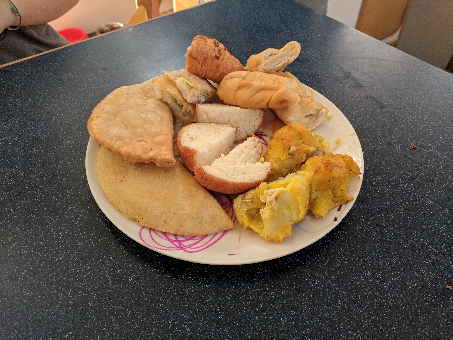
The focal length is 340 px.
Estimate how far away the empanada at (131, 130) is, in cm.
32.2
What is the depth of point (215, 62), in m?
0.36
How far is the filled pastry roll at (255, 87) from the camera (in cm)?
34.5
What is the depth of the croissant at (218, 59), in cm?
38.6
